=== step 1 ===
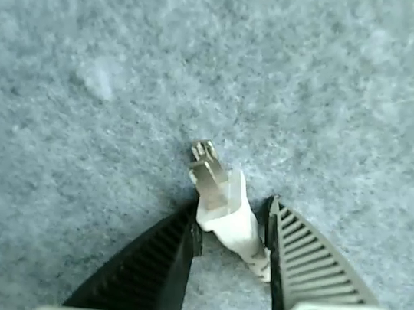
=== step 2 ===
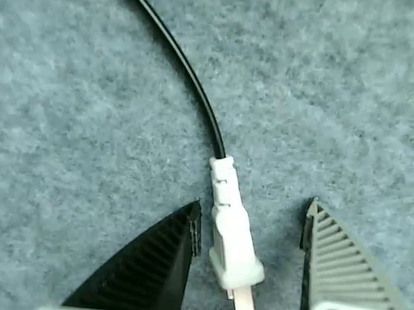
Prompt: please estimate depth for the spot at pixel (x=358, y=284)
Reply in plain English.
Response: The spot at pixel (x=358, y=284) sits about 85 mm away.

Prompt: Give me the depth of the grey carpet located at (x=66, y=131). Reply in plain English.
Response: Around 113 mm.

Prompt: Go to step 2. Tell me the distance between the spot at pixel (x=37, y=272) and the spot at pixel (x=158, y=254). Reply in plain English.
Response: Looks like 59 mm.

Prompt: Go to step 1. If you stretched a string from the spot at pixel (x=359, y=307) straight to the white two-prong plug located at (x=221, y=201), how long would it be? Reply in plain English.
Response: About 46 mm apart.

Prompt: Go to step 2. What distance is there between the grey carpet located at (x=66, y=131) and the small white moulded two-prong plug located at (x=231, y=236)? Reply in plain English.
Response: About 62 mm apart.

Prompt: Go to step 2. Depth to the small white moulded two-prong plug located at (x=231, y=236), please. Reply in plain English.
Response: Estimated at 105 mm.

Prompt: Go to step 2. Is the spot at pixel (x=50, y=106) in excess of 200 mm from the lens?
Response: no

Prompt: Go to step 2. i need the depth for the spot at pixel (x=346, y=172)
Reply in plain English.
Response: It's roughly 114 mm from the lens.

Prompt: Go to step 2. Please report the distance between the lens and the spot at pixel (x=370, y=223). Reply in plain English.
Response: The spot at pixel (x=370, y=223) sits about 120 mm away.

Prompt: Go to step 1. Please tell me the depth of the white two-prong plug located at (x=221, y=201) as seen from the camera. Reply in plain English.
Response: I'd say 104 mm.

